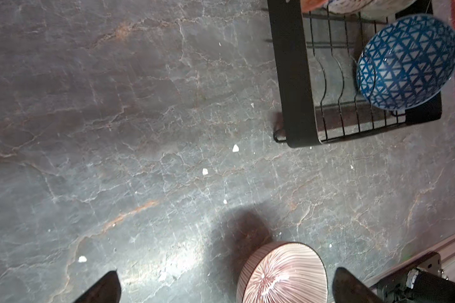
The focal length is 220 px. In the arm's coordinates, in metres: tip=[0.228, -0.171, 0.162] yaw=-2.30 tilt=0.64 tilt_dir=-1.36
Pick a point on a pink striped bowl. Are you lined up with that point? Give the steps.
Pink striped bowl: pixel (284, 296)
Spot straight below the gripper: (167, 213)
Gap right in the picture ≈ 0.142 m
Gap up in the picture ≈ -0.106 m
Picture right, in the arm's axes = (cos(yaw), sin(yaw)) = (cos(-2.30), sin(-2.30)) = (-0.666, -0.746)
Picture up, in the arm's axes = (-sin(yaw), cos(yaw)) = (0.746, -0.666)
Move = gap right × picture right + gap up × picture up = 0.142 × (-0.666, -0.746) + (-0.106) × (0.746, -0.666) = (-0.174, -0.035) m
Target = tip + move = (0.228, -0.171) + (-0.174, -0.035) = (0.054, -0.206) m
Distance to move = √((-0.174)² + (-0.035)²) = 0.177 m
Lined up (within 0.02 m)? 0.177 ≥ 0.02, so no
